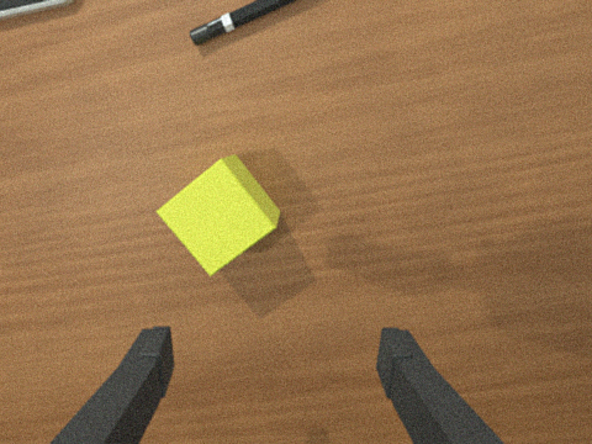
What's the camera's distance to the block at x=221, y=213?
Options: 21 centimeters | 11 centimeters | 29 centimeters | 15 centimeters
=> 21 centimeters
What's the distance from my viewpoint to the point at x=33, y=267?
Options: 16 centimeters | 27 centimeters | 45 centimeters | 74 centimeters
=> 27 centimeters
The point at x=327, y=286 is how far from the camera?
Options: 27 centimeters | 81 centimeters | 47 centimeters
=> 27 centimeters
